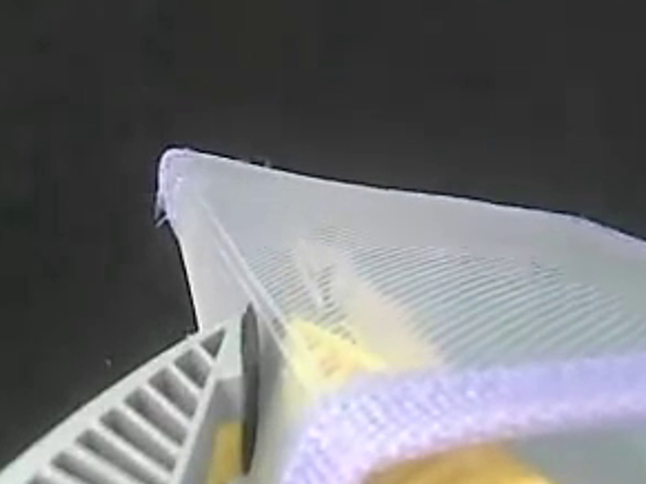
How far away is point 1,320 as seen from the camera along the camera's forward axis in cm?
29.3

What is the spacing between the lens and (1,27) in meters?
0.32

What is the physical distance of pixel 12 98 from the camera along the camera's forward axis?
12.32 inches

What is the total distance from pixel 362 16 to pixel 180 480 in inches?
10.14

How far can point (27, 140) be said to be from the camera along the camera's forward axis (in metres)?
0.31

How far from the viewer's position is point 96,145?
1.025 feet

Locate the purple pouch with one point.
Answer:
(633, 311)

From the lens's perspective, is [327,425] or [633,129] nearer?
[327,425]

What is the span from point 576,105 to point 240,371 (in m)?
0.24

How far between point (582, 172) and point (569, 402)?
9.45 inches

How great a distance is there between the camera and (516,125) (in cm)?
33.9

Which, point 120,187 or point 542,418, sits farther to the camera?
point 120,187

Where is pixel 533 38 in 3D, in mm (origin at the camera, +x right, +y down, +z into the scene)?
(74, -72, 349)

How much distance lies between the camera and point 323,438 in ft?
0.35

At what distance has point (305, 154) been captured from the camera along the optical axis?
323 millimetres

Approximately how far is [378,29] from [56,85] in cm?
10.7

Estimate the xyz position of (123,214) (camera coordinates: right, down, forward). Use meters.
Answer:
(-0.060, -0.009, 0.308)
